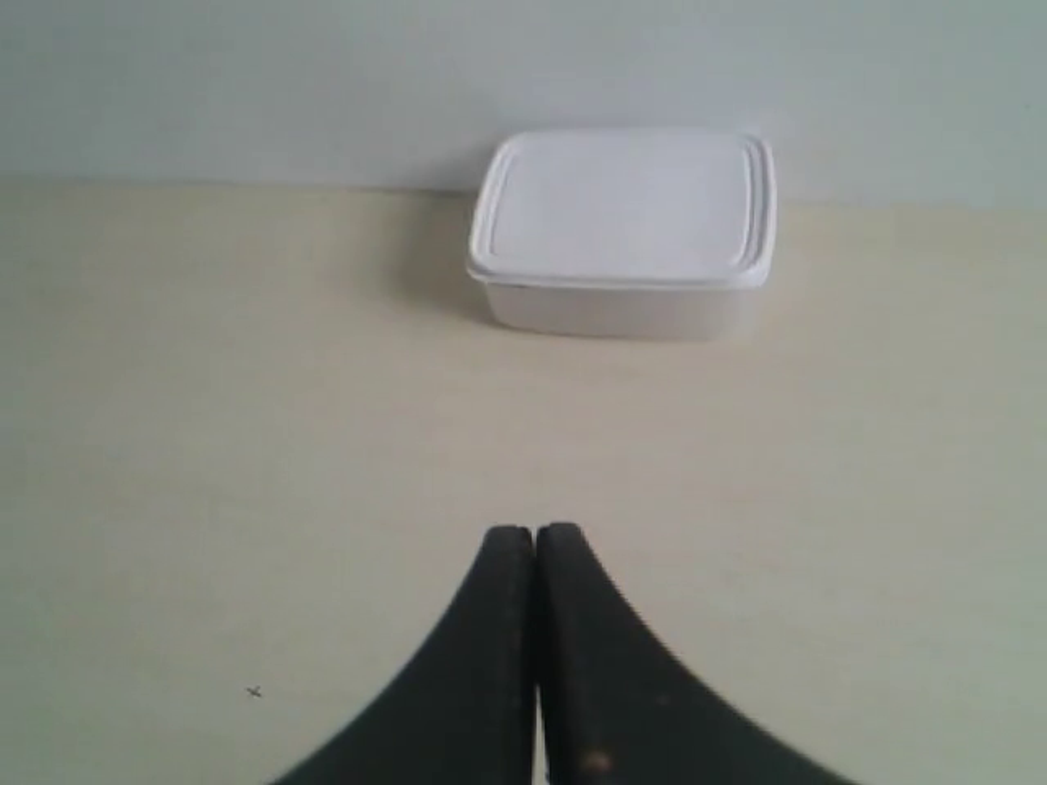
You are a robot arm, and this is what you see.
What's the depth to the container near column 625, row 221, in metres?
0.508m.

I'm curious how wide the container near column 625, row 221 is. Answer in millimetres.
189mm.

